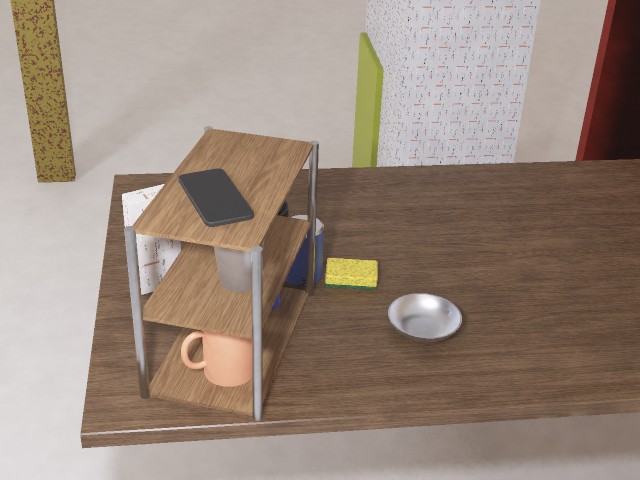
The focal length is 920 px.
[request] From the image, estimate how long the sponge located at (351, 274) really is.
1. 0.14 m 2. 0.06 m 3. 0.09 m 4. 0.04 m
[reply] 3.
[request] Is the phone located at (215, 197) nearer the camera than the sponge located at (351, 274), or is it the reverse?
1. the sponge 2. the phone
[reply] 2.
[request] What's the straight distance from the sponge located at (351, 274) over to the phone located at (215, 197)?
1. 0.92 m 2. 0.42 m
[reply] 2.
